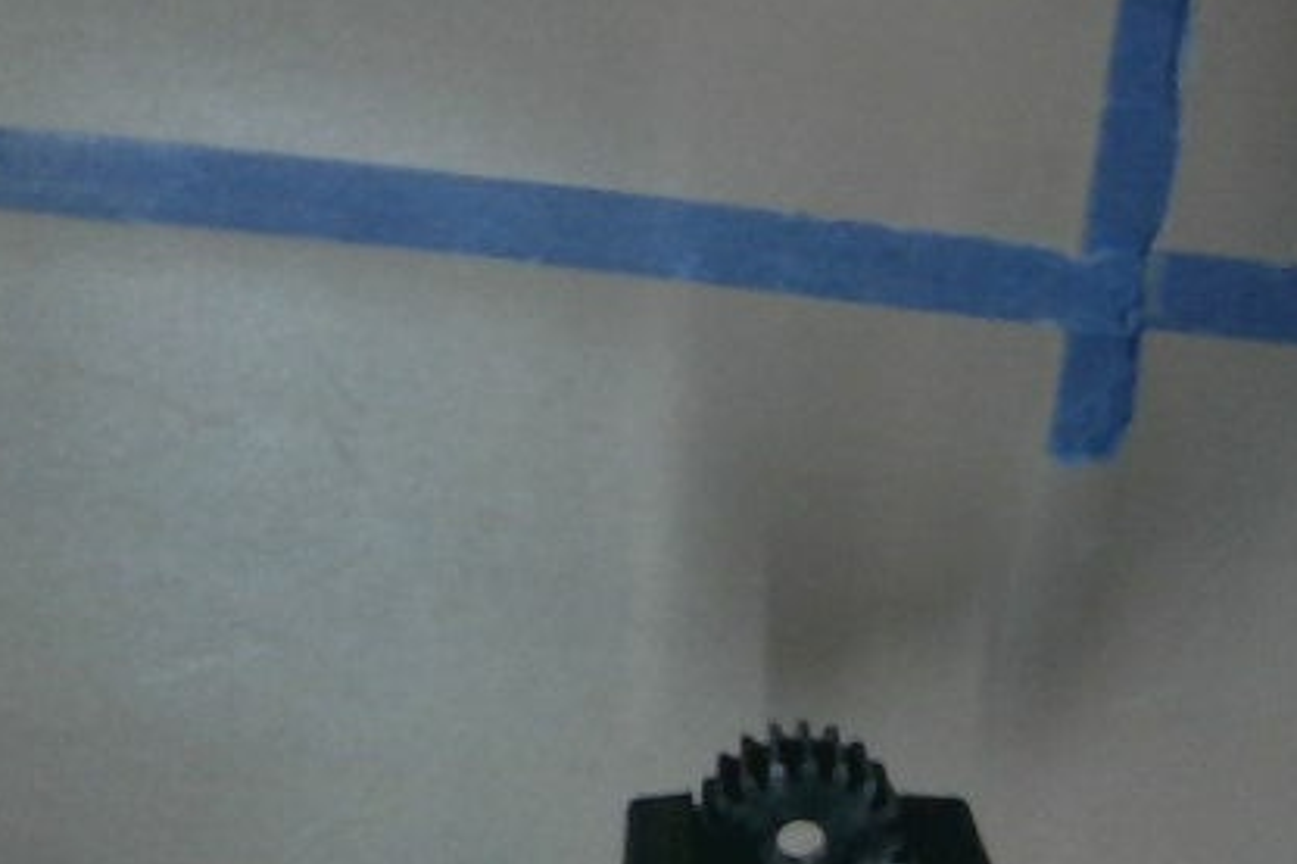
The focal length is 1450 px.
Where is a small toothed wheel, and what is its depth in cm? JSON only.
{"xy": [802, 843], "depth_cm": 14.6}
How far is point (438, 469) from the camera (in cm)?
18.3
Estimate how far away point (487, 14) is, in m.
0.173
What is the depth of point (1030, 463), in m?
0.182
